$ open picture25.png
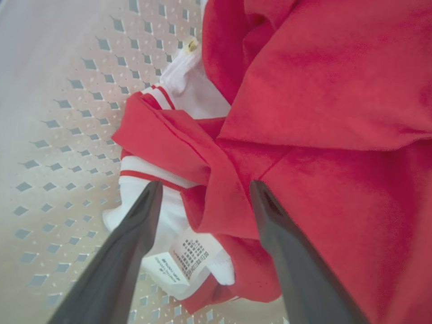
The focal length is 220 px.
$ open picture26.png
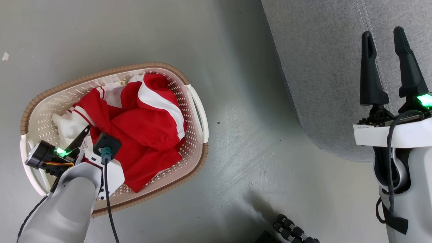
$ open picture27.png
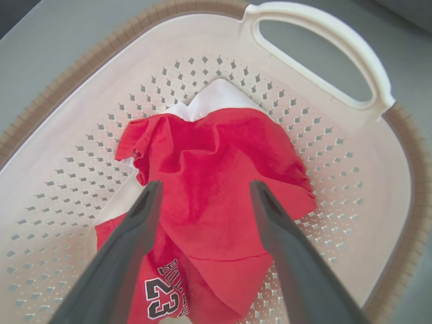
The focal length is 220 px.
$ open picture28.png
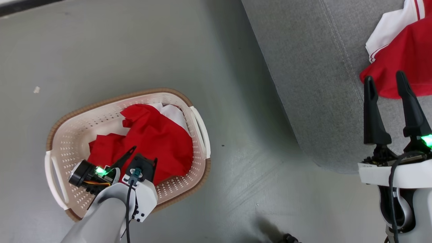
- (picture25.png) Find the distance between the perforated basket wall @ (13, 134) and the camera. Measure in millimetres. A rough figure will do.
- Maybe 92 millimeters.
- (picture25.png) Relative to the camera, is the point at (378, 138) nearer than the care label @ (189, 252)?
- yes
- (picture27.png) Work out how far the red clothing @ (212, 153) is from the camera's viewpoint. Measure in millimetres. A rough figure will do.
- Depth: 183 millimeters.
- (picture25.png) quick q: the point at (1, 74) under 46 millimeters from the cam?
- no
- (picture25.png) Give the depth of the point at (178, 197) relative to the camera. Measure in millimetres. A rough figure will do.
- Close to 129 millimeters.
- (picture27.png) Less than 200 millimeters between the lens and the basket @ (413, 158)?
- yes
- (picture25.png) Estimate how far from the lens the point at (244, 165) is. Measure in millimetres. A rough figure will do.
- I'd estimate 114 millimeters.
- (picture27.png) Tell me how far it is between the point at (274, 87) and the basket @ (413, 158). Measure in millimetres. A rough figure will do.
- 98 millimeters
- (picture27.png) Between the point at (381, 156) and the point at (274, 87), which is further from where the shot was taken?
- The point at (274, 87).
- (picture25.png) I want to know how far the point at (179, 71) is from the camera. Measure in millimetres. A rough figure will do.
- 155 millimeters from the camera.
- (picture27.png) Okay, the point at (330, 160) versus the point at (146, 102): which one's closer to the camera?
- It looks like the point at (330, 160) is nearer.
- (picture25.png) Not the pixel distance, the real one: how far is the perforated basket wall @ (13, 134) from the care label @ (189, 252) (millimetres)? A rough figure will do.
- They're about 107 millimeters apart.
